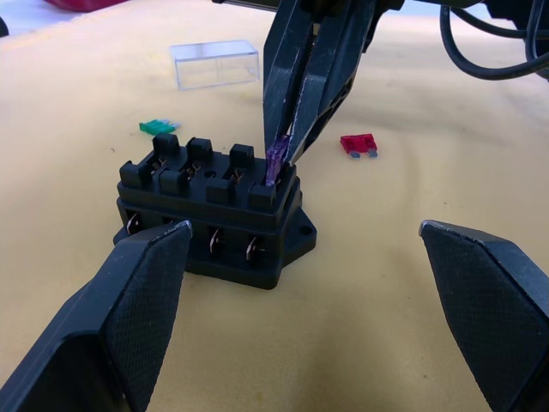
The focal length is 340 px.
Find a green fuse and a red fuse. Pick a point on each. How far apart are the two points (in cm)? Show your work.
Green fuse: pixel (155, 126), depth ≈ 22.4 cm
Red fuse: pixel (358, 143), depth ≈ 20.8 cm
Gap across the image ≈ 13.3 cm
Depth gap = 22.4 − 20.8 = 1.6 cm
Total distance = √(gap across the image² + depth gap²) = √(13.3² + 1.6²) = 13.4 cm
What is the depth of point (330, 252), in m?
0.144
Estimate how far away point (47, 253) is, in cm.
14.7
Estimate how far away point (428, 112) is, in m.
0.241
